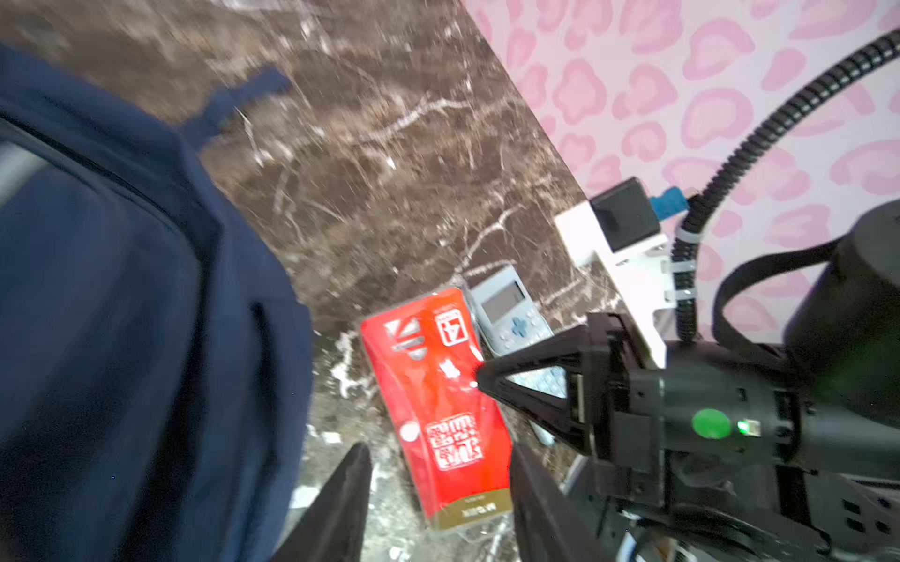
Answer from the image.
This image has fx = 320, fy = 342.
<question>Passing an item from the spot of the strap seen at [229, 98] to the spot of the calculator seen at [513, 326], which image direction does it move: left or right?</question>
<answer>Right</answer>
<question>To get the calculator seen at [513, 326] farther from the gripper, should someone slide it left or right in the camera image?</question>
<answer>Right</answer>
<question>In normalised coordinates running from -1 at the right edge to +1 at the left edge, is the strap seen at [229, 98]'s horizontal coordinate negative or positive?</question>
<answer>Positive</answer>
